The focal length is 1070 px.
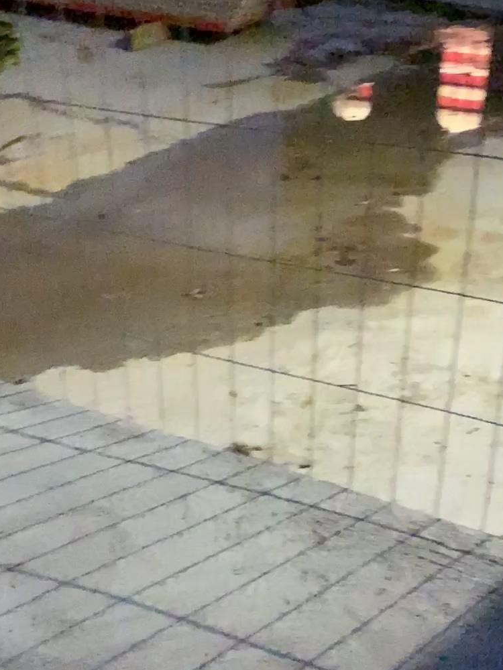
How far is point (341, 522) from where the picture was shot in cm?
232

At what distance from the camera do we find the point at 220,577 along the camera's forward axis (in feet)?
7.11

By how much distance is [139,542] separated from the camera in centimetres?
228

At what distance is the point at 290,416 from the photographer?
3.20 meters

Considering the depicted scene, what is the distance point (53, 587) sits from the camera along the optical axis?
2149mm

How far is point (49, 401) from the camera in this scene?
114 inches

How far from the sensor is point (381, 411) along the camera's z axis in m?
3.22
